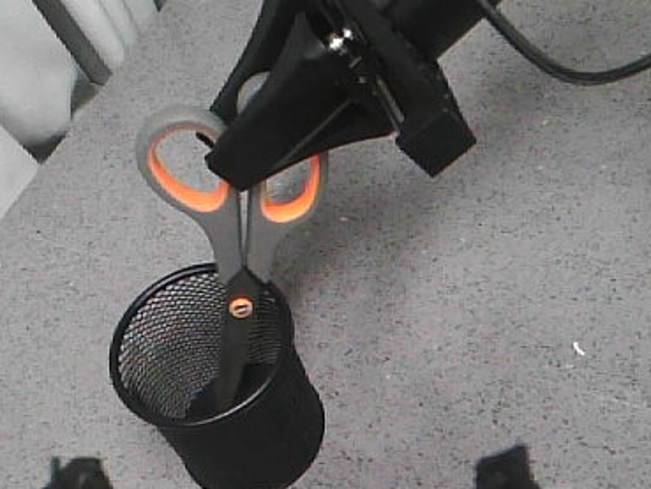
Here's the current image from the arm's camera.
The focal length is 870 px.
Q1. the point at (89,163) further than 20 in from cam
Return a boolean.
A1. True

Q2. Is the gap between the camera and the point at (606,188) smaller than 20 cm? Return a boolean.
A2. False

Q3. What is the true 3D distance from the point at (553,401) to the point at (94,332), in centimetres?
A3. ~27.4 cm

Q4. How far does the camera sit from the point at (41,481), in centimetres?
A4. Around 47.5 cm.

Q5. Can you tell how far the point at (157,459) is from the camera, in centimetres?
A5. Looks like 46.9 cm.

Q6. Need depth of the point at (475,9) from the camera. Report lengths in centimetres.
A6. Around 29.9 cm.

